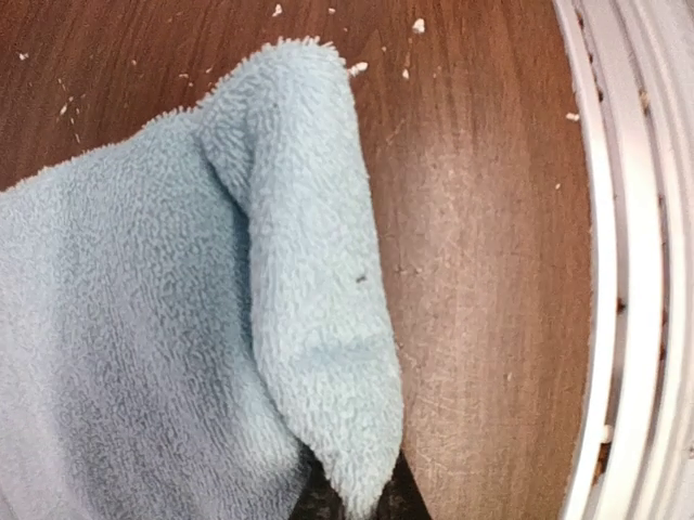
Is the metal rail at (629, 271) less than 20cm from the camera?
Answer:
yes
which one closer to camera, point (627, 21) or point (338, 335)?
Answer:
point (338, 335)
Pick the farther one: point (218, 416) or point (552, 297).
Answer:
point (552, 297)
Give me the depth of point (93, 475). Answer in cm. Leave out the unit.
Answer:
7.9
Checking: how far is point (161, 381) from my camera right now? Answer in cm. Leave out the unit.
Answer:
8.3
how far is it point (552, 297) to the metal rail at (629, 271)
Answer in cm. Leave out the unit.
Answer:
4.1
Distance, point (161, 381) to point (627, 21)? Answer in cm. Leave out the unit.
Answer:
25.8
